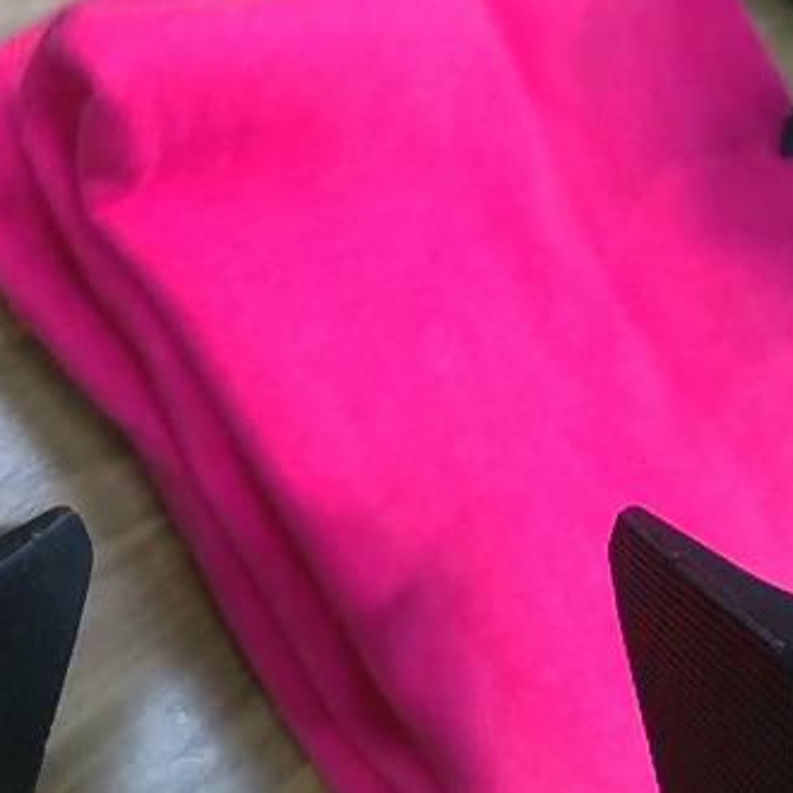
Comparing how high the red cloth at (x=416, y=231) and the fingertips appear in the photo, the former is higher.
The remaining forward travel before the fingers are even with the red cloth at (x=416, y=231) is 6 cm.
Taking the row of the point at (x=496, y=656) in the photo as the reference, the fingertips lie above it.
